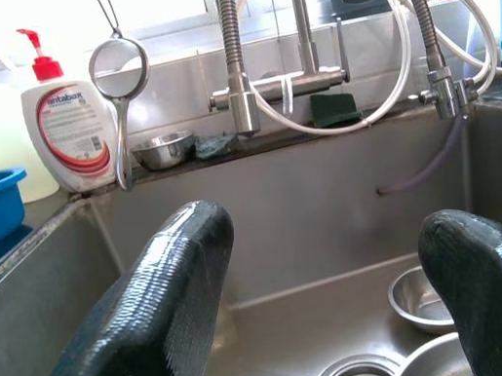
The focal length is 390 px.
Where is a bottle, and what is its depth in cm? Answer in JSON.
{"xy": [70, 125], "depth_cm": 46.3}
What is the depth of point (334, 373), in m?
0.441
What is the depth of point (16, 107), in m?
0.457
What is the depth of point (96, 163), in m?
0.479
